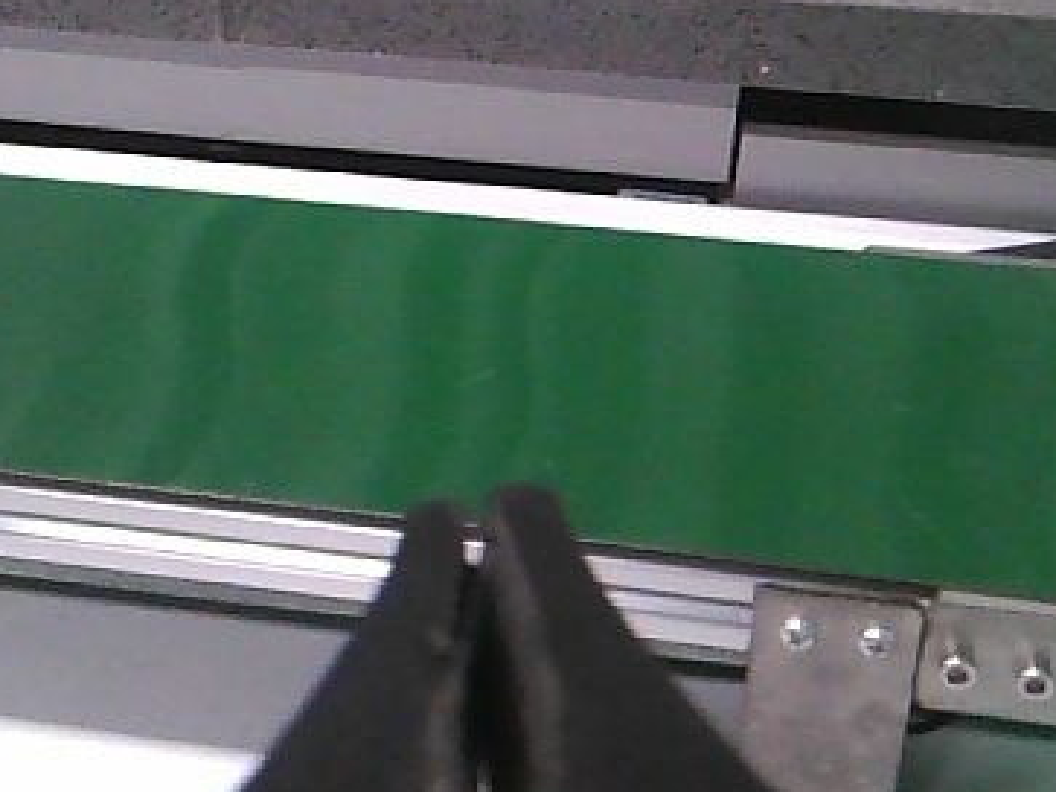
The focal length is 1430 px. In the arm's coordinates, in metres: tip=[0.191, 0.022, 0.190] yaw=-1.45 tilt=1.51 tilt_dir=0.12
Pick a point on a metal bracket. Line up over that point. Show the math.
Metal bracket: at (830, 647)
Going straight down, the gripper lands: below the picture
Offset right in the picture ~ 0.075 m
Offset up in the picture ~ 0.140 m
Picture right, in the arm's axes = (cos(yaw), sin(yaw)) = (cos(-1.45), sin(-1.45)) = (0.121, -0.993)
Picture up, in the arm's axes = (-sin(yaw), cos(yaw)) = (0.993, 0.121)
Move = offset right * picture right + offset up * picture up = 0.075 * (0.121, -0.993) + 0.140 * (0.993, 0.121) = (0.148, -0.058) m
Goal = tip + move = (0.191, 0.022) + (0.148, -0.058) = (0.339, -0.036) m
Distance to move = sqrt(0.148**2 + (-0.058)**2) = 0.159 m
Lined up before moving (within 0.02 m)? 0.159 >= 0.02, so no
